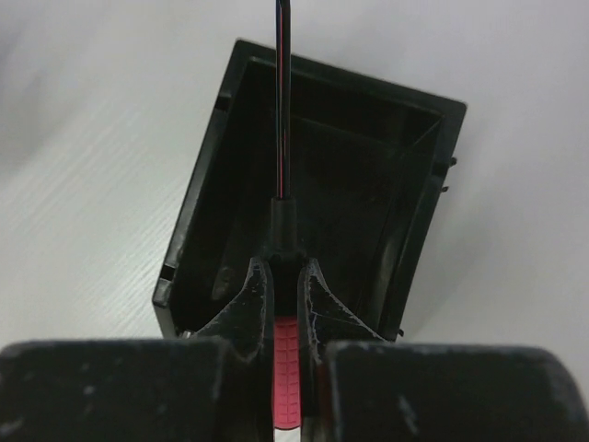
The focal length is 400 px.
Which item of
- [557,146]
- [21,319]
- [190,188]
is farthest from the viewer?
[21,319]

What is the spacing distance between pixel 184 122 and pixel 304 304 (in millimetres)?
220

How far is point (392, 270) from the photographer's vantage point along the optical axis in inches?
7.97

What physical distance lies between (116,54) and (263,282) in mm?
252

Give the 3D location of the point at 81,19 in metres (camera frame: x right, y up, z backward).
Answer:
(-0.156, 0.147, -0.289)

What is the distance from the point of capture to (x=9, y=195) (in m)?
0.29

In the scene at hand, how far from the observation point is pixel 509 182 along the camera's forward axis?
10.33 inches

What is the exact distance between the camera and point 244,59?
8.07 inches

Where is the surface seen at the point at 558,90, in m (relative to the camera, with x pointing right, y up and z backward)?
(0.174, 0.086, -0.261)

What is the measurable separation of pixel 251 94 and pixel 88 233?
0.16 m

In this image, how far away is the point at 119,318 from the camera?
10.99 inches

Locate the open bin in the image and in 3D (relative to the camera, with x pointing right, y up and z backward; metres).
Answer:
(218,184), at (-0.042, 0.020, -0.220)

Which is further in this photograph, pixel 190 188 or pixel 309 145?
pixel 309 145

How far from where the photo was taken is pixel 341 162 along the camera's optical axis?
10.52 inches

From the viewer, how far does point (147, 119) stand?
0.931 feet

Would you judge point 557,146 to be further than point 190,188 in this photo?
Yes

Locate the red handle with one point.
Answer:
[285,368]

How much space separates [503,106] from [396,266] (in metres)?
0.15

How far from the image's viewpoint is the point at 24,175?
289 mm
